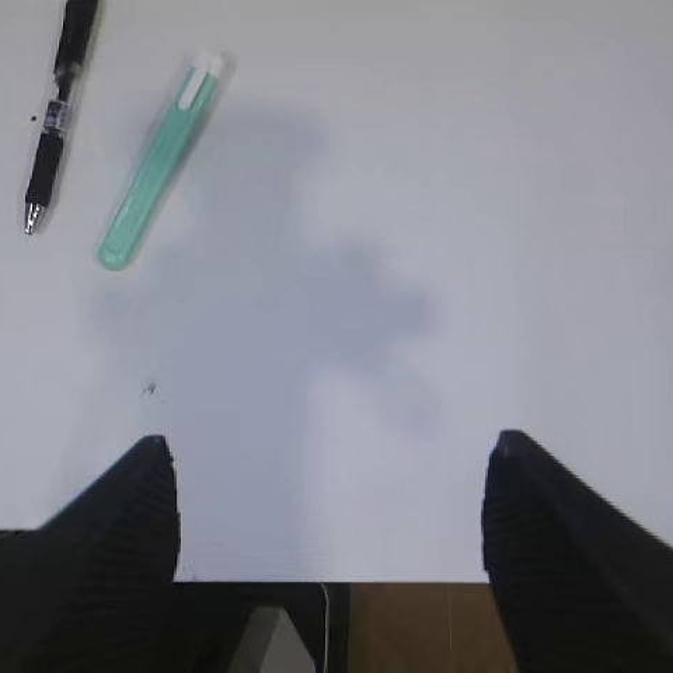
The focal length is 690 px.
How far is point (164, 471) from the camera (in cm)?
11.0
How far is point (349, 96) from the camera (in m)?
0.368
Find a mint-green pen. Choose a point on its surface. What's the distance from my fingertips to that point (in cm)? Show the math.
Where the fingertips would meet: at (324, 454), depth ≈ 12.1 cm
Mint-green pen: at (166, 153), depth ≈ 35.7 cm
Ahead = object depth - fingertip depth = 35.7 - 12.1 = 23.6 cm
Right of the fingertips ≈ -8.4 cm
Down from the fingertips ≈ -10.7 cm
Straight-line distance = √(ahead² + right² + down²) = √(23.6² + (-8.4)² + (-10.7)²) = 27.2 cm
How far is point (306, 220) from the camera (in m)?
0.360
